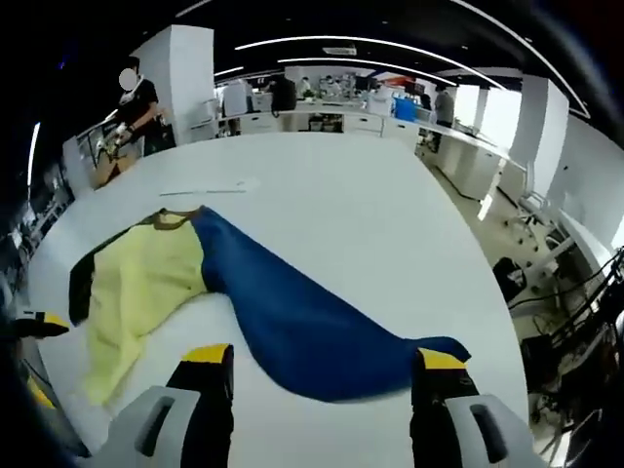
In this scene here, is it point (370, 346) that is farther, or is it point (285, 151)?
point (285, 151)

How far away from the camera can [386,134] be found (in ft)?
6.021

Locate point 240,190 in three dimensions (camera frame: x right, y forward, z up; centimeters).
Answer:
(-17.2, 40.6, 13.3)

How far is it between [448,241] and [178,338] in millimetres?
410

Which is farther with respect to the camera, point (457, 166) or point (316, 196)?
point (457, 166)

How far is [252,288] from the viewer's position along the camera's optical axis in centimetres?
20.8

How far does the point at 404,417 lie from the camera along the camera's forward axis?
11.5 centimetres

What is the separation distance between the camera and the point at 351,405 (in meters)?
0.132

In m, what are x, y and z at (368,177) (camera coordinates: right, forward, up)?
(0.113, 0.456, 0.176)

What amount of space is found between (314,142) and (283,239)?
0.549 m

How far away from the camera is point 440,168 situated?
8.783 ft

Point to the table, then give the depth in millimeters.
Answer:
(211,190), 413 millimeters

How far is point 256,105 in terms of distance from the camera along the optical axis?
182.9cm

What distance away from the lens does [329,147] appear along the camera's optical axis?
24.91 inches

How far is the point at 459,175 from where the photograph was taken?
2.150m

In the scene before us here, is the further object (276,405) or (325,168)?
(325,168)

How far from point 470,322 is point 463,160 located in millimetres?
2798

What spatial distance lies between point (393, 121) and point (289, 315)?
223.9cm
